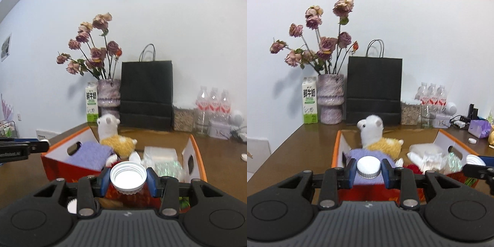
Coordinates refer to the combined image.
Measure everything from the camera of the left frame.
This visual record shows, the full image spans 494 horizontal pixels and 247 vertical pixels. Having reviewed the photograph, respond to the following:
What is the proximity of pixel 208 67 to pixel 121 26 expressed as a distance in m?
0.536

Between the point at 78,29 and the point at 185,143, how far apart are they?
1001 mm

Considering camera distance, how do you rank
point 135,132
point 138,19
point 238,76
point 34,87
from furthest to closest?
point 34,87
point 138,19
point 238,76
point 135,132

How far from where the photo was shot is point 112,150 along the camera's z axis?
374 millimetres

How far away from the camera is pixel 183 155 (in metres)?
0.383

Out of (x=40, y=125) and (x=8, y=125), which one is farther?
(x=8, y=125)

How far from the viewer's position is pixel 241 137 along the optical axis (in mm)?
491

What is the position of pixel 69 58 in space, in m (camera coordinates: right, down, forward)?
(-0.309, -0.378, 0.710)

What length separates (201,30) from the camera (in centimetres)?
54.6

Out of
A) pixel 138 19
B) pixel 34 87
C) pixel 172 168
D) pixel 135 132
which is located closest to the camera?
pixel 172 168

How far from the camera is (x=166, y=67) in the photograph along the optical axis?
1.906 ft

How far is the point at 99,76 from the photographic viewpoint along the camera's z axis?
29.65 inches

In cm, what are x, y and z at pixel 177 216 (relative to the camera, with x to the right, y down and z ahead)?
(2.4, 4.1, 4.9)

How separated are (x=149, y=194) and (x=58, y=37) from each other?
3.988 ft

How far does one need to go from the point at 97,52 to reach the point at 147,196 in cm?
60.5

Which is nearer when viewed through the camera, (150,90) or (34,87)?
(150,90)

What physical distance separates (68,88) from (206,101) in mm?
898

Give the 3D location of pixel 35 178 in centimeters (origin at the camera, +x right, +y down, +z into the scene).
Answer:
(-23.2, 13.7, 29.5)

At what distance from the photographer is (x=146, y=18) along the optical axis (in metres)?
0.638

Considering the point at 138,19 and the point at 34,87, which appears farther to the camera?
the point at 34,87

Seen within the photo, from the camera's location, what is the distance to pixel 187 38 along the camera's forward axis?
23.28 inches

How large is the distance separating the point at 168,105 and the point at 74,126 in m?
0.710

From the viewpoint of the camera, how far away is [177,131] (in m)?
0.635
